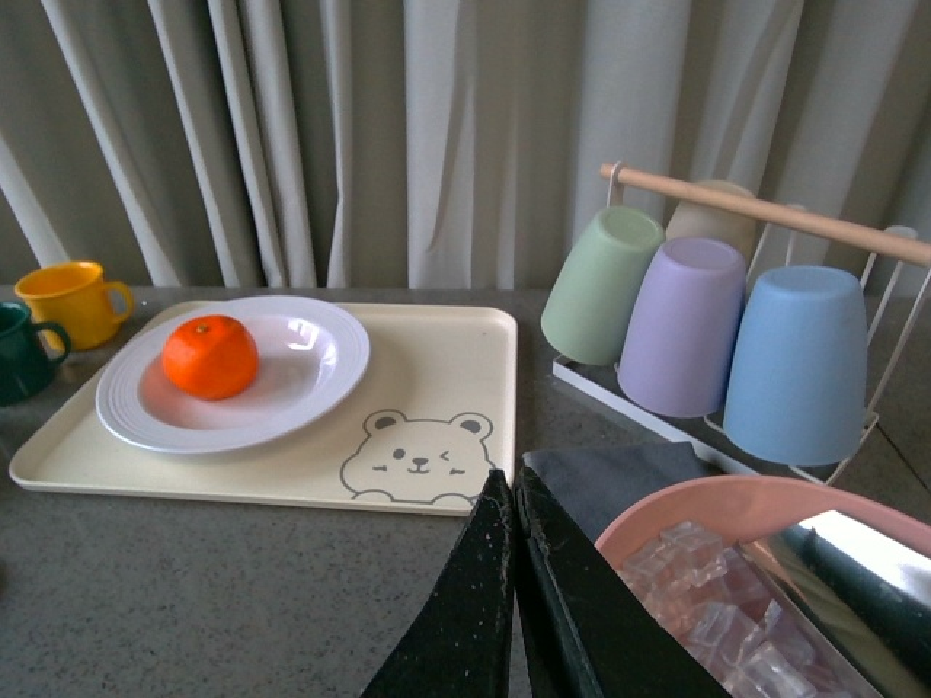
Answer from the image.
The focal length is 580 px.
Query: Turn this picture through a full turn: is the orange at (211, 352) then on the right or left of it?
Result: left
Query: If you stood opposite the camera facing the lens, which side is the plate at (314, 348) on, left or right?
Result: right
